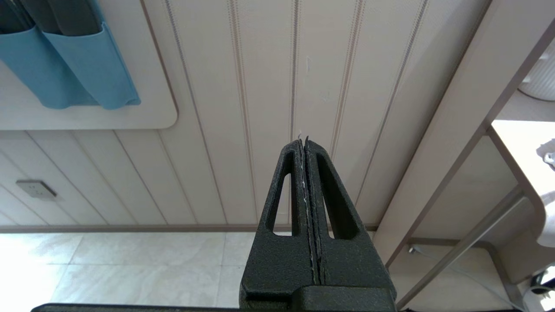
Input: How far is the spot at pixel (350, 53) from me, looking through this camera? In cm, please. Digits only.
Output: 59.3
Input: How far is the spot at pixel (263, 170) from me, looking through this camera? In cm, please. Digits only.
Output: 87.2
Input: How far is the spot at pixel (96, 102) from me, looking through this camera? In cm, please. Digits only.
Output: 66.6
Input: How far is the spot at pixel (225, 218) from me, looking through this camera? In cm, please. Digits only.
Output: 107.8
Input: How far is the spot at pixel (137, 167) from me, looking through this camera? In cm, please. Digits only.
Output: 86.0
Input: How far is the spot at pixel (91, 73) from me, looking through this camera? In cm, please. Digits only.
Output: 57.3
